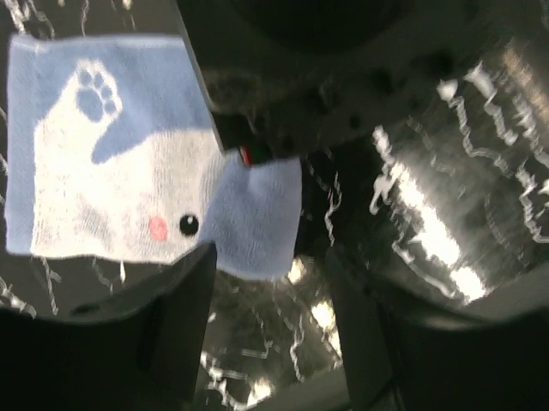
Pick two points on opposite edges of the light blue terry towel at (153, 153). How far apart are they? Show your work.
Physical size ≈ 13.3 cm
Edges: (152, 262), (156, 37)
Apparent size = √((156 − 152)² + (262 − 37)²) = 225 px
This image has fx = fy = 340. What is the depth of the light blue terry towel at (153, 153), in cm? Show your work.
Distance = focal length × physical size ÷ apparent size = 340 × 13.3 ÷ 225 = 20.1 cm
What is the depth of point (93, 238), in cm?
21.0
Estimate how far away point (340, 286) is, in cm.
12.5
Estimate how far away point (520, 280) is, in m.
0.172
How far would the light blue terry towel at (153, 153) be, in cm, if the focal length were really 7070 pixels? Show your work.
Distance = focal length × physical size ÷ apparent size = 7070 × 13.3 ÷ 225 = 417.9 cm
